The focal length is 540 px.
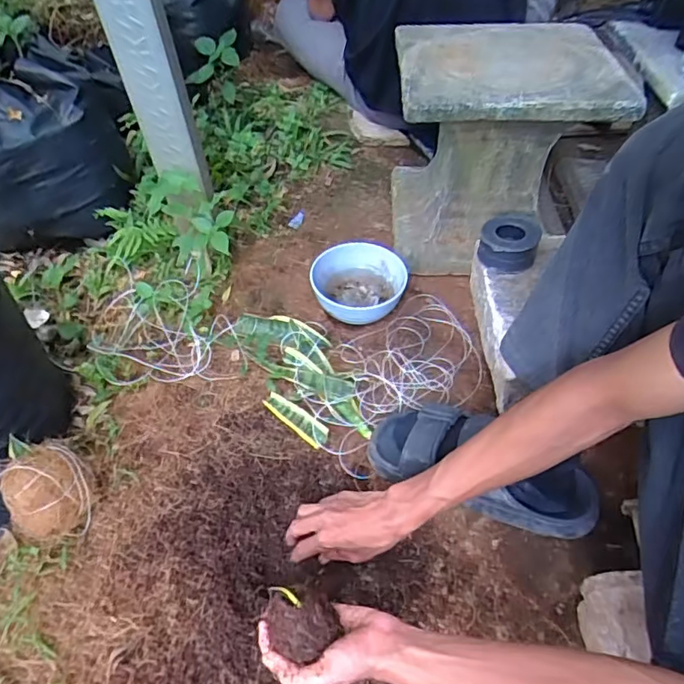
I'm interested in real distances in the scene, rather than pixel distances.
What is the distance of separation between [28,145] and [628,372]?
3.080 ft

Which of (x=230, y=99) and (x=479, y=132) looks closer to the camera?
(x=479, y=132)

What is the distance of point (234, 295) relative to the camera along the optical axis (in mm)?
912

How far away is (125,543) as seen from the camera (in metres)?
0.643

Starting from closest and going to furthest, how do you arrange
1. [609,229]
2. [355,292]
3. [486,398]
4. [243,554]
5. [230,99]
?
1. [609,229]
2. [243,554]
3. [486,398]
4. [355,292]
5. [230,99]

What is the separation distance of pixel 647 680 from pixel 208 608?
380 mm

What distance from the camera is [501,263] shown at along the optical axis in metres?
0.790

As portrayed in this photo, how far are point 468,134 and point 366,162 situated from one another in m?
0.394

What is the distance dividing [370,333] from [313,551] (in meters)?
0.379

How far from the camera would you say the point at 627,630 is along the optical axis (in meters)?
0.521

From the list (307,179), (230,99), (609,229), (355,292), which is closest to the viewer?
(609,229)

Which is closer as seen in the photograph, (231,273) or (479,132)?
(479,132)

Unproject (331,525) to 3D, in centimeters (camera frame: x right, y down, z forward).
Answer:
(-1.0, 19.0, 55.7)

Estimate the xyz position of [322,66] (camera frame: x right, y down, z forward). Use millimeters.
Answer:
(-49, -714, 1397)

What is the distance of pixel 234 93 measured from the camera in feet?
4.475

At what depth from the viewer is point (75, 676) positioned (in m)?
0.550

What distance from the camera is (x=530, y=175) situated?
2.872ft

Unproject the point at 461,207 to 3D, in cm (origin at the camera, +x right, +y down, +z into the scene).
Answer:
(20.3, -22.8, 91.6)

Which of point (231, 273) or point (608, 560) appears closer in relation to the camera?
point (608, 560)

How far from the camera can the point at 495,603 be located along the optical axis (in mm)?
602

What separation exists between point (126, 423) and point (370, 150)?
0.792 m

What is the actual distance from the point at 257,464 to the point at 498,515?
303mm

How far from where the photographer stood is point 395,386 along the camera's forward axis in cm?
78.2
